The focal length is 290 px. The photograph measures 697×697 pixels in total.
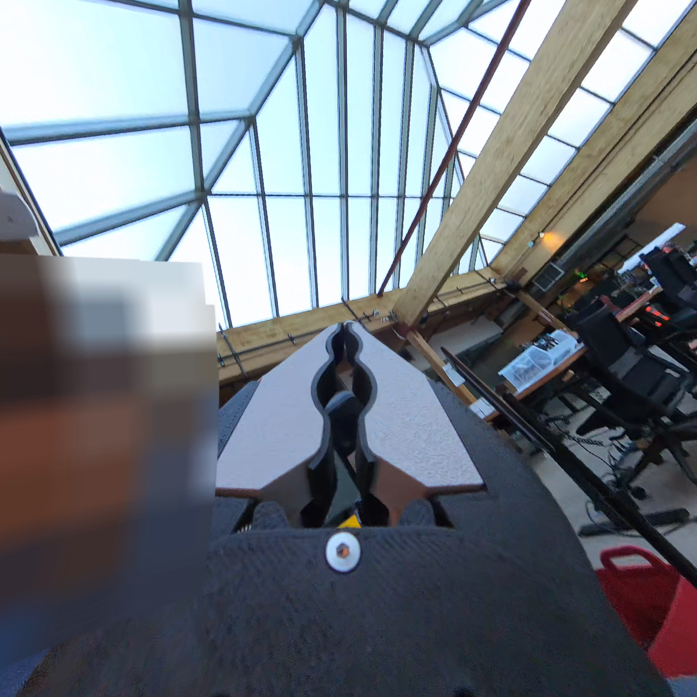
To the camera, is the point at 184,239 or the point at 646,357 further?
the point at 184,239

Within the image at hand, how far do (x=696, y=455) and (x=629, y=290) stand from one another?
2773mm

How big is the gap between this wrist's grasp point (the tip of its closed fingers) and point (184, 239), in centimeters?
473.8

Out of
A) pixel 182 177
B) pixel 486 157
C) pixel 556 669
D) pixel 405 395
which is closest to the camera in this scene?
pixel 556 669

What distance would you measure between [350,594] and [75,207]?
13.430 ft

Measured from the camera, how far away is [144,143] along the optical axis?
3073mm

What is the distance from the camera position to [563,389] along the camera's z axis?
1744mm

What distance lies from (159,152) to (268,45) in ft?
6.823

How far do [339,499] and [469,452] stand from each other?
2.430 meters

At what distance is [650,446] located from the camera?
5.570 ft

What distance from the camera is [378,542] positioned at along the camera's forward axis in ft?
0.169

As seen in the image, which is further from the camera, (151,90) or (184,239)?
(184,239)

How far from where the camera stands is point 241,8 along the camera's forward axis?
3.227 meters

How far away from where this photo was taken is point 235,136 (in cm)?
397.4

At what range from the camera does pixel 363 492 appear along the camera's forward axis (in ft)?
0.261

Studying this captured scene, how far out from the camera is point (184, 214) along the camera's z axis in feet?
12.925

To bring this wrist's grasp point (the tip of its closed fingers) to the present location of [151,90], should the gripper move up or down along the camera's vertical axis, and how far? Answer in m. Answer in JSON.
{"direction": "up", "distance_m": 2.525}

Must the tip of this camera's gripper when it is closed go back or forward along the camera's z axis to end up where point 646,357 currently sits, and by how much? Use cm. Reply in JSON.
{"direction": "forward", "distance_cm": 163.0}

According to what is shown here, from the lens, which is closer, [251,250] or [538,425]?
[538,425]

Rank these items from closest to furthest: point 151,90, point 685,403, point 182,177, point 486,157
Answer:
point 685,403
point 151,90
point 182,177
point 486,157

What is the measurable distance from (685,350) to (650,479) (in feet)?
5.719

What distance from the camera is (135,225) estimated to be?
344.5 cm

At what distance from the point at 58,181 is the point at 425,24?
5.970 m

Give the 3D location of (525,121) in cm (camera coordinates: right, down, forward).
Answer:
(211.3, -270.2, 348.5)

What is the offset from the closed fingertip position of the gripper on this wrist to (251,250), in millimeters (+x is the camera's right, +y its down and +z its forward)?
(-1564, -1565, 4545)

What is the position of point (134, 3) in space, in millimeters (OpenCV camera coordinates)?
(-1770, -2859, 2423)

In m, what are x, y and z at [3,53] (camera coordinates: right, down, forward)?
(-2.323, -1.988, 1.969)
